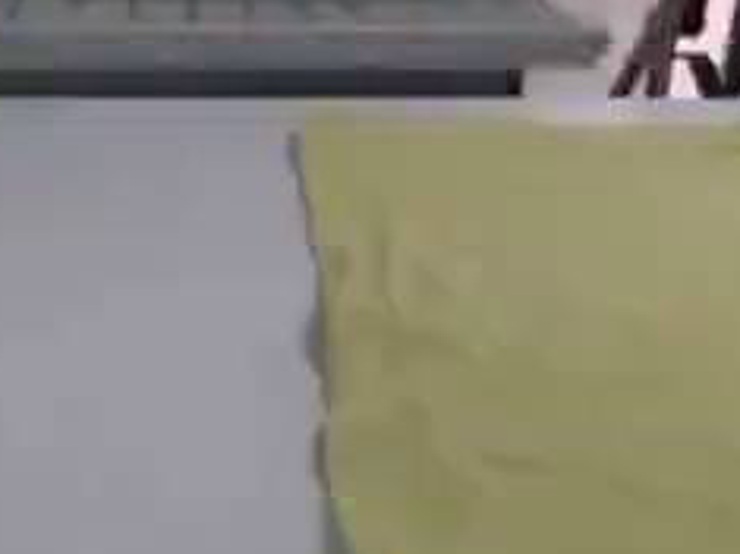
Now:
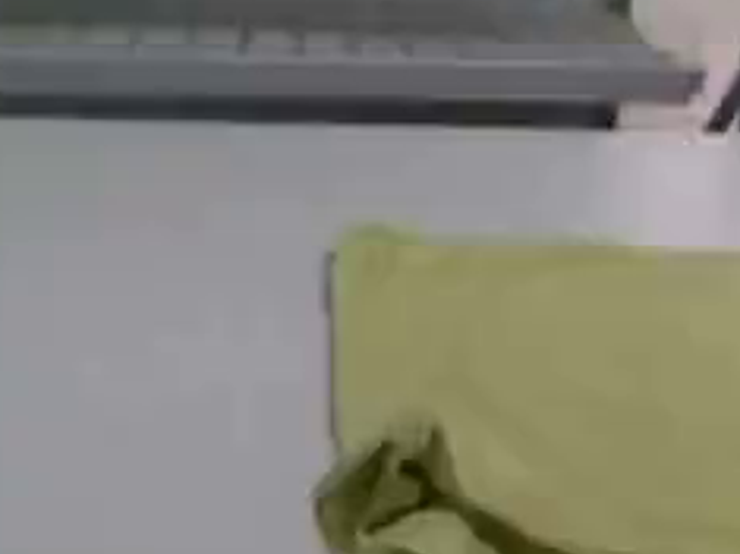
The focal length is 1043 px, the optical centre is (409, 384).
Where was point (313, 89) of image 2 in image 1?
[207, 59]
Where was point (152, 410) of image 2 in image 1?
[28, 434]
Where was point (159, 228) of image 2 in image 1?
[36, 220]
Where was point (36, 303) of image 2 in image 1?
out of view
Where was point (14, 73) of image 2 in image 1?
out of view
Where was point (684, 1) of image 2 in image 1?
out of view
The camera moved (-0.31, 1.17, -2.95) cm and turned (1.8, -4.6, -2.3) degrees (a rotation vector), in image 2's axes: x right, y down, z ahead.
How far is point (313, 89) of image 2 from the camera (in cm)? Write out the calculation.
Same point in image 1: (207, 59)
Lens distortion: small
Without the rotation = (207, 59) rotated by (-1.8, 4.6, 2.3) degrees = (306, 92)
Disparity in x = 306 - 313 = -7 px, too small to triangulate
Depth ~ 105.7 cm
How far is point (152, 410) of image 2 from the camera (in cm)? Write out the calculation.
Same point in image 1: (28, 434)
Lens distortion: small
Without the rotation = (28, 434) rotated by (-1.8, 4.6, 2.3) degrees = (118, 452)
Disparity in y = 452 - 410 = 42 px
Pixels from centre = 452 - 384 = 68 px
Depth = (focal length * move down - pixels from centre * move ahead) / disparity = (1043 * 1.17 - 68 * (-2.95)) / 42 = (1220.31 - (-200.6)) / 42 = 1420.91 / 42 = 33.8 cm
